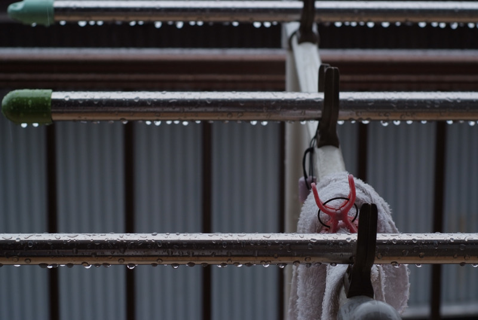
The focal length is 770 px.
How far is it from the black clothespin located at (362,255) over to the red plastic clip located at (340,210)? Tell me briefly.
Answer: 79 mm or so.
distance from camera to the red plastic clip located at (340,210)? Tell me briefly.
Answer: It's 794 mm away.
What's the z-distance of the black clothespin located at (362,255) from the camera? Tell me briefly.
Answer: 726 mm or so.
Work out how far the spot at (419,238) is from the camera's viewpoint. Tell me briefly.
Answer: About 735 mm from the camera.
Give me the range from the camera to the spot at (374,249). Tell me briefly.
Answer: The spot at (374,249) sits about 725 mm away.
Please tell me the depth of the spot at (354,258) as seen from the camera. Tell me briefly.
Answer: Its depth is about 732 mm.
